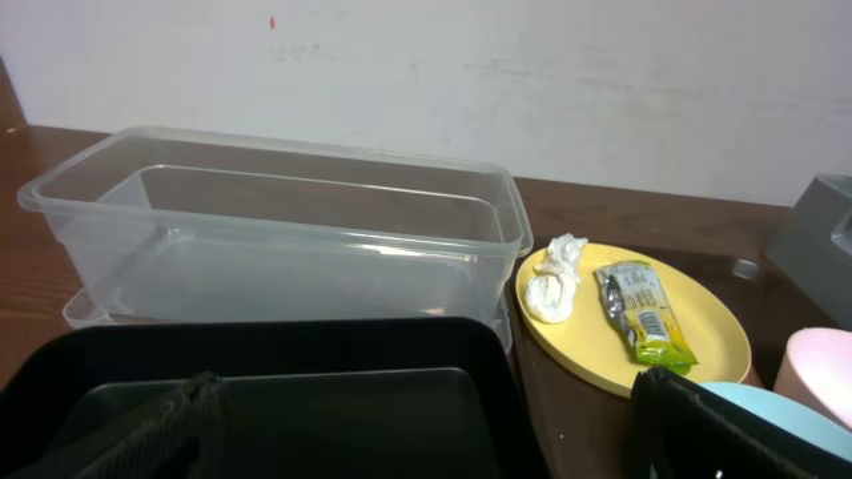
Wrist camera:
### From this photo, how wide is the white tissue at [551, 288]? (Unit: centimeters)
about 3.6 centimeters

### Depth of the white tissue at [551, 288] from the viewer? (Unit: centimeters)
about 36.5 centimeters

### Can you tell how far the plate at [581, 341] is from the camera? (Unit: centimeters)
about 34.5 centimeters

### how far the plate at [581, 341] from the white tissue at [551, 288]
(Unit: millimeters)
about 49 millimeters

